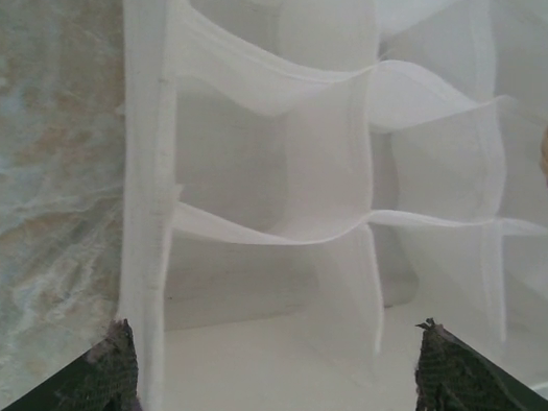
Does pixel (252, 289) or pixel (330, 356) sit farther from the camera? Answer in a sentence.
Pixel (252, 289) is farther.
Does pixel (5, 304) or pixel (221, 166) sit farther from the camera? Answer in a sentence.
Pixel (221, 166) is farther.
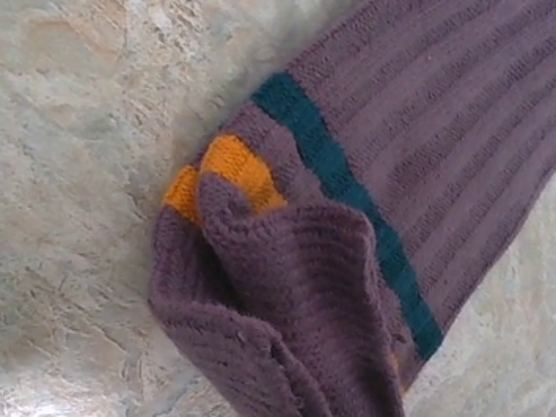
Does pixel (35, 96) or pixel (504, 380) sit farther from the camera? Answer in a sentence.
Pixel (504, 380) is farther.
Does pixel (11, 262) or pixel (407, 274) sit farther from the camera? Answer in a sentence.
Pixel (407, 274) is farther.
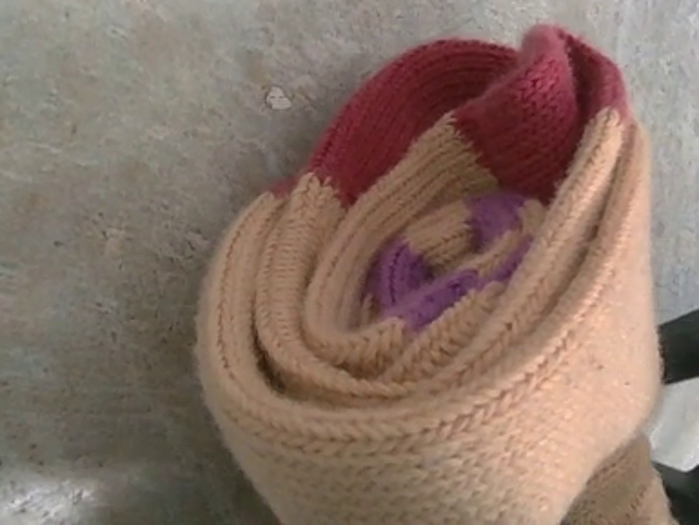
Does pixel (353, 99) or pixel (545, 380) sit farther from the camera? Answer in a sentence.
Pixel (353, 99) is farther.
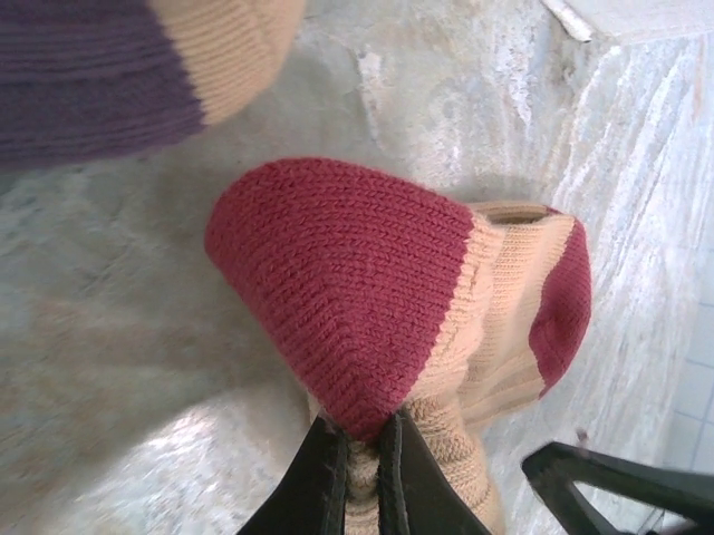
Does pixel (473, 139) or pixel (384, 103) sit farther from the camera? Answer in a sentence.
Pixel (473, 139) is farther.
